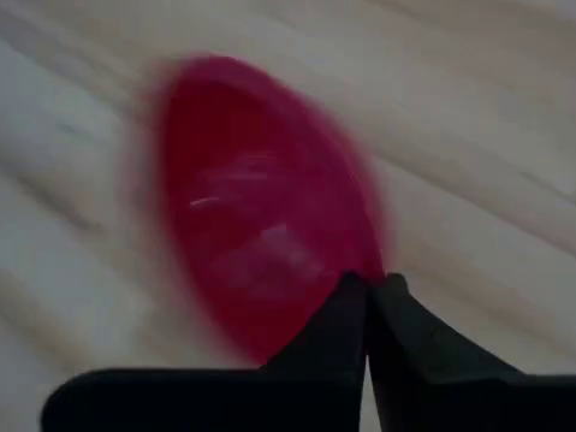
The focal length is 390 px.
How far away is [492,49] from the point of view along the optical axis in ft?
0.523

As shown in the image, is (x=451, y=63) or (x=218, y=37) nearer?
(x=451, y=63)

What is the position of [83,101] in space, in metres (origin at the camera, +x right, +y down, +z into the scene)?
(-0.112, -0.063, 0.227)

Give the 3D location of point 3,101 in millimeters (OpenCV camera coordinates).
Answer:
(-166, -67, 246)

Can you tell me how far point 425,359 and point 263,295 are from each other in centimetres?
10.7

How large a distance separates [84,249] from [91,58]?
4.19 inches

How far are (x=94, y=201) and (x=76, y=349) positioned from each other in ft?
0.249

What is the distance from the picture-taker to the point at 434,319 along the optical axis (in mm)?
73

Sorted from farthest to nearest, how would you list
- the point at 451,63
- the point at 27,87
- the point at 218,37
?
the point at 27,87, the point at 218,37, the point at 451,63

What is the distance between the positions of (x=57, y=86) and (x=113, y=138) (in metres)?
0.053

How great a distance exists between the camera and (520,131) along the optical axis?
0.500 ft

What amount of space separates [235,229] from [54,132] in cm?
13.5

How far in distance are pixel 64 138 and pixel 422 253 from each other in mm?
200

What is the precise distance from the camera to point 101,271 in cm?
21.0

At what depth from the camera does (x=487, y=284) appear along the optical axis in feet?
0.492

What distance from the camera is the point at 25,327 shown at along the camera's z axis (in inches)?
8.69

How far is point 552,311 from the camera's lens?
14.1 centimetres

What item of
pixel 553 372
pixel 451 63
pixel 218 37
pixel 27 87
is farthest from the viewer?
pixel 27 87

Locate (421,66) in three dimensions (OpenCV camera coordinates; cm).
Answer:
(5.9, -6.6, 16.9)

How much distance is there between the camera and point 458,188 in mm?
158

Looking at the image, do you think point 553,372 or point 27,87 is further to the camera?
point 27,87

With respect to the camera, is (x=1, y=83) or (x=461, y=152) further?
(x=1, y=83)

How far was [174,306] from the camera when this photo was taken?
7.63 inches
